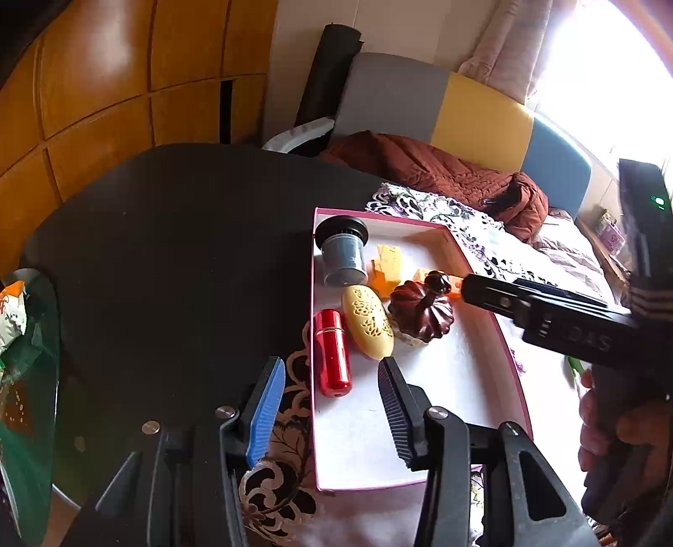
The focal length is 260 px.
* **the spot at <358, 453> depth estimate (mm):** 166
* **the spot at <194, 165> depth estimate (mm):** 443
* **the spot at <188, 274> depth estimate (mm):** 258
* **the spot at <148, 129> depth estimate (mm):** 570
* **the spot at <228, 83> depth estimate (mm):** 778
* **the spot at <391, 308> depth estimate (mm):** 231
